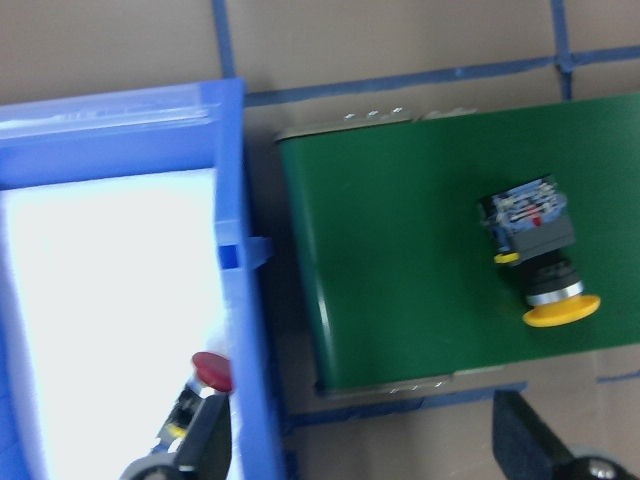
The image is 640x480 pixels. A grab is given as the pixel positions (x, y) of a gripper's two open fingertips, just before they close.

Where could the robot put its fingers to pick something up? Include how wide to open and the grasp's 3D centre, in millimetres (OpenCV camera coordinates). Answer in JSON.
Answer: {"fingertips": [[483, 262], [580, 226]], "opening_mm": 64, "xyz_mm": [124, 2, 283]}

